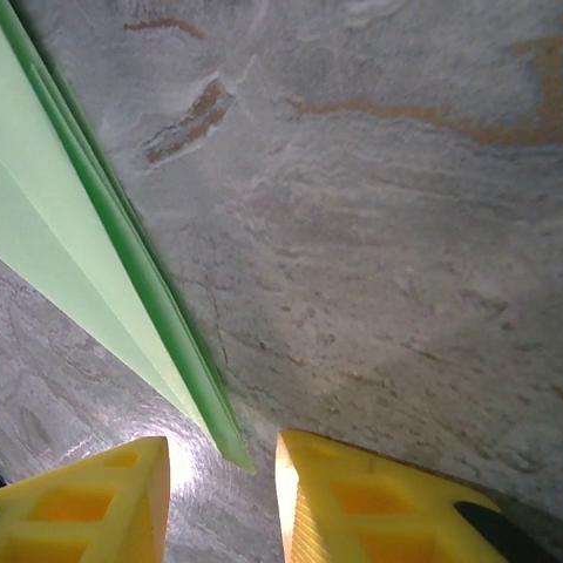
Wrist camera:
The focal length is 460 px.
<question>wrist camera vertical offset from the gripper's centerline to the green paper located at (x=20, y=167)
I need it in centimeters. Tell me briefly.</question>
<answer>4.8 cm up relative to the gripper axis.</answer>
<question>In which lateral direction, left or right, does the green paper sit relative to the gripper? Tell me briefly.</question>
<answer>Confirmed: left.</answer>
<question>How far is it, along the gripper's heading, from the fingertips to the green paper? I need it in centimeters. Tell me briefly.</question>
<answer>5.4 cm in the pointing direction.</answer>
